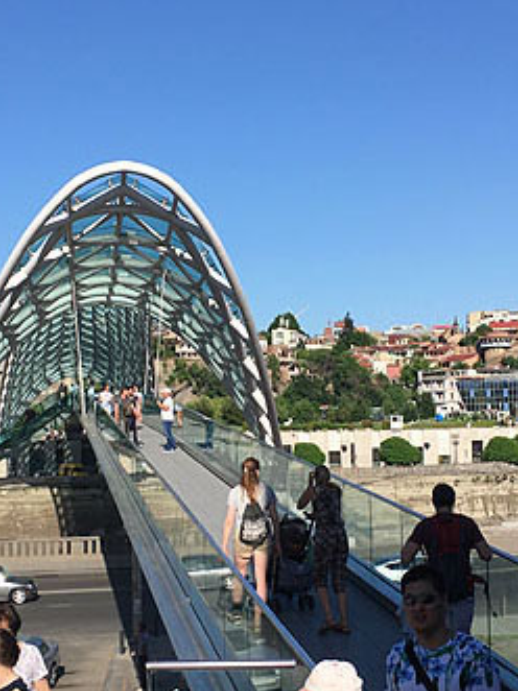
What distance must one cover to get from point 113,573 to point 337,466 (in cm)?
3762

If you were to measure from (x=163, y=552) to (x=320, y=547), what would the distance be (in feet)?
12.6

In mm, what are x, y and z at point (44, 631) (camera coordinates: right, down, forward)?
(-5164, 6903, 26183)

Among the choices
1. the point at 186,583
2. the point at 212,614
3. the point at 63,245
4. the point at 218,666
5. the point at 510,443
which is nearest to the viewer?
the point at 218,666

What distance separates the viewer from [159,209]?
35967 mm

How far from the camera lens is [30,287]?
39865 millimetres

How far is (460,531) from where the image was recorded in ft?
25.6

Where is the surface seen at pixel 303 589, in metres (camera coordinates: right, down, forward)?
(0.44, 2.39, 10.66)

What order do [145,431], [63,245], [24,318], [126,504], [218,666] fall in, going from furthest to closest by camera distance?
[24,318] → [63,245] → [145,431] → [126,504] → [218,666]

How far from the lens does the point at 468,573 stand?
788cm

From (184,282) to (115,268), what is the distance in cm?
322

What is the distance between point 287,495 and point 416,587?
951cm

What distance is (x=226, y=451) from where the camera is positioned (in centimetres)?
1935

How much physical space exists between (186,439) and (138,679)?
5.27 metres

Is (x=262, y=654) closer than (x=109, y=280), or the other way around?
(x=262, y=654)

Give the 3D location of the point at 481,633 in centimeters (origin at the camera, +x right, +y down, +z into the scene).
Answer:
(174, 226, 859)

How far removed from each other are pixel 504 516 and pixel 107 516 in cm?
2419

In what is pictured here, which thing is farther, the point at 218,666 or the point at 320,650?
the point at 320,650

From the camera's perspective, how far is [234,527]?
9164 millimetres

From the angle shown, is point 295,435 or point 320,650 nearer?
point 320,650

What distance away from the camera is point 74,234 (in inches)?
1450

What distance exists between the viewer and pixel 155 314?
55913 mm

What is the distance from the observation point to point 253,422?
45.5 m
